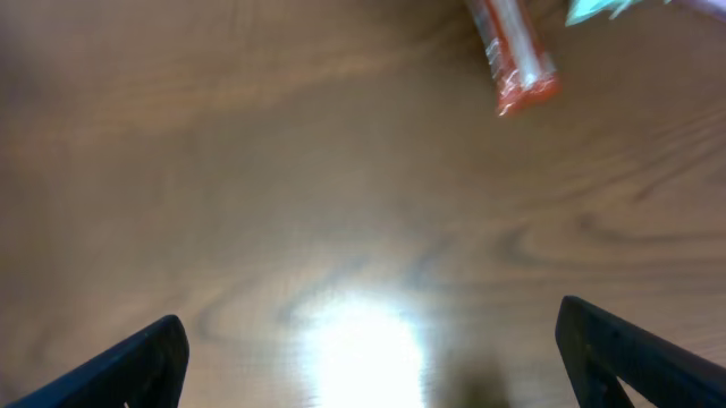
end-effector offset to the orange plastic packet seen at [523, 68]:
13.1 cm right, 4.7 cm up, 24.3 cm forward
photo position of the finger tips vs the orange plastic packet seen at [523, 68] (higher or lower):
lower
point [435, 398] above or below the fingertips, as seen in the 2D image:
below
